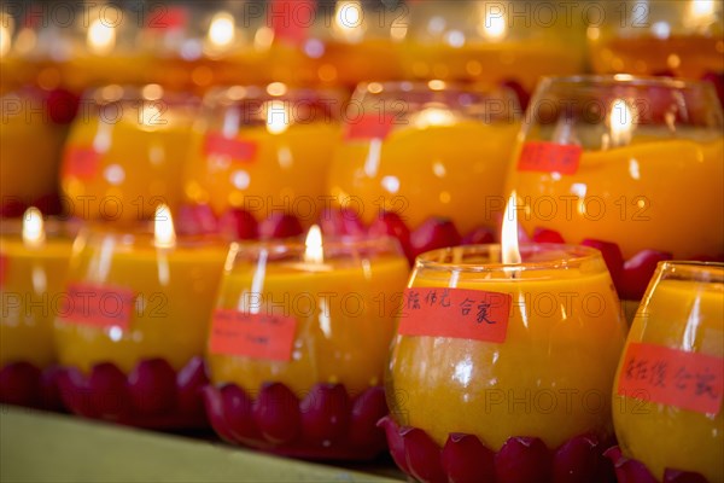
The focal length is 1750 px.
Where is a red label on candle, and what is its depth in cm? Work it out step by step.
Pixel: (455, 314)
Opposite edges: (402, 312), (509, 315)
Size in pixels = √((509 − 402)² + (315 − 312)²) = 107 px
True size ≈ 4.5 cm
Depth = focal length × true size ÷ size in pixels = 1750 × 4.5 ÷ 107 = 73.6 cm
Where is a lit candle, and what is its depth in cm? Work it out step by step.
Pixel: (504, 350)
Opposite edges: (393, 452), (603, 263)
Size in pixels = √((603 − 393)² + (452 − 263)²) = 283 px
True size ≈ 11.8 cm
Depth = focal length × true size ÷ size in pixels = 1750 × 11.8 ÷ 283 = 73.0 cm
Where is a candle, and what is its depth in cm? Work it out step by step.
Pixel: (304, 344)
Opposite edges: (282, 451), (328, 240)
Size in pixels = √((328 − 282)² + (451 − 240)²) = 216 px
True size ≈ 10.3 cm
Depth = focal length × true size ÷ size in pixels = 1750 × 10.3 ÷ 216 = 83.4 cm
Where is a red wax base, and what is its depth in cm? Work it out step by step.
Pixel: (301, 419)
Opposite edges: (206, 412), (383, 434)
Size in pixels = √((383 − 206)² + (434 − 412)²) = 178 px
True size ≈ 8.4 cm
Depth = focal length × true size ÷ size in pixels = 1750 × 8.4 ÷ 178 = 82.6 cm
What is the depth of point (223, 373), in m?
0.852
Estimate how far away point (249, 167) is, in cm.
101.4
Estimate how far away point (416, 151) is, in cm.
92.0
